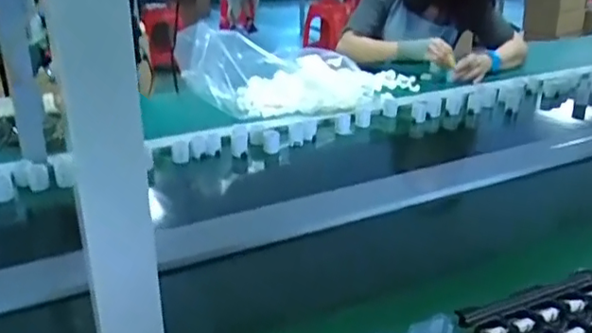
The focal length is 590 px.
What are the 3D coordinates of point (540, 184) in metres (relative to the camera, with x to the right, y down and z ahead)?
(0.451, 0.034, 1.087)

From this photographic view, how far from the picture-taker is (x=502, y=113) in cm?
137.7

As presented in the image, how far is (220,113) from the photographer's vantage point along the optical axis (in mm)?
1293

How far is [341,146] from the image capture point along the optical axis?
127.2cm

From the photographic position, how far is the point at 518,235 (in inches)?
46.09

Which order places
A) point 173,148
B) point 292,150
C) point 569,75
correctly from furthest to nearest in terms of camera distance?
point 569,75, point 292,150, point 173,148

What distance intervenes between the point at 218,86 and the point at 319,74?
1.048ft

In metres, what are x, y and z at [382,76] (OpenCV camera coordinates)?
(0.223, -0.233, 1.521)

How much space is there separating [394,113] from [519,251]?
41.4 centimetres

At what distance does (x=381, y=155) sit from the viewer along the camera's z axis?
1.358 metres

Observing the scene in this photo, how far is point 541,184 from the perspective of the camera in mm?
1086

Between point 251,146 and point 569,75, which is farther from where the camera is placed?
point 569,75

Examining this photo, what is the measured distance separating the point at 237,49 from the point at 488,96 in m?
0.601

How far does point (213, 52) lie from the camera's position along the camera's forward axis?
1279 millimetres

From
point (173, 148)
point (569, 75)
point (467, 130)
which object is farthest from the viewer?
point (569, 75)

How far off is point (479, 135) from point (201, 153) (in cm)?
68.0

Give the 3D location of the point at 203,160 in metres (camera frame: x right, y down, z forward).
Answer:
(-0.176, -0.012, 1.124)

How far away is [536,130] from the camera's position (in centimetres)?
137.2

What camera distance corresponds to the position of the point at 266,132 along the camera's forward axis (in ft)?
3.663

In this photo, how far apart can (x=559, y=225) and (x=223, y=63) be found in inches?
30.93

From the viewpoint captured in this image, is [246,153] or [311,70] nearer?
[246,153]

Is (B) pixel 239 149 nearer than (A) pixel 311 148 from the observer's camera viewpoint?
Yes

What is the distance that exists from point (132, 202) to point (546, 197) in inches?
38.01
